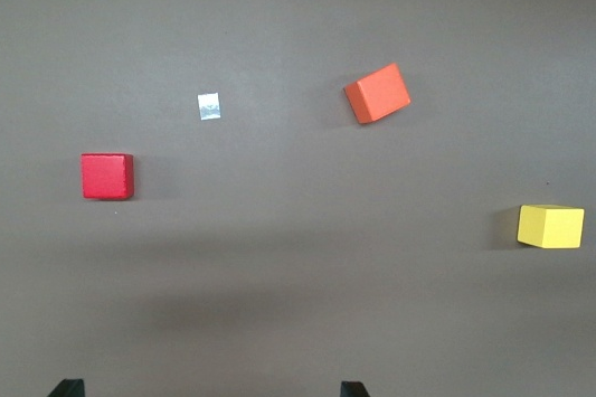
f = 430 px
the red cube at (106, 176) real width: 2.3 inches
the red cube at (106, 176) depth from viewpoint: 19.4 inches
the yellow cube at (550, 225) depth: 20.9 inches
